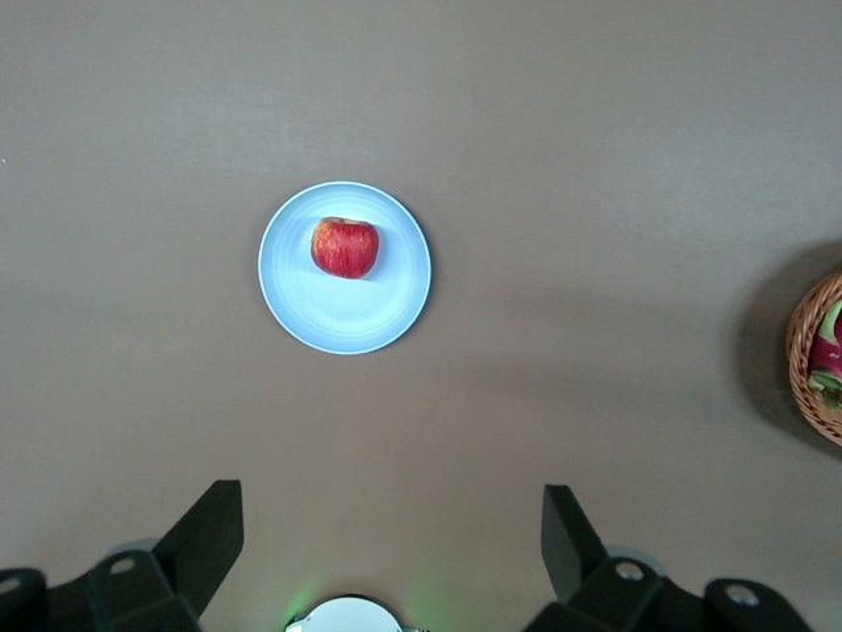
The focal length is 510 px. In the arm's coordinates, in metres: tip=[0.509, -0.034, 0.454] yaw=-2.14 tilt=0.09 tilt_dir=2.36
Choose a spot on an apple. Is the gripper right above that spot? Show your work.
Apple: pixel (344, 244)
Going straight down, the gripper lands at: (424, 306)
Error right in the picture ≈ -0.080 m
Error up in the picture ≈ 0.077 m
Picture right, in the arm's axes = (cos(yaw), sin(yaw)) = (cos(-2.14), sin(-2.14)) = (-0.539, -0.842)
Picture up, in the arm's axes = (-sin(yaw), cos(yaw)) = (0.842, -0.539)
Move = error right × picture right + error up × picture up = -0.080 × (-0.539, -0.842) + 0.077 × (0.842, -0.539) = (0.108, 0.026) m
New position = tip + move = (0.509, -0.034) + (0.108, 0.026) = (0.617, -0.008) m
Length of the move = √(0.108² + 0.026²) = 0.111 m
Lined up (within 0.02 m)? 0.111 ≥ 0.02, so no
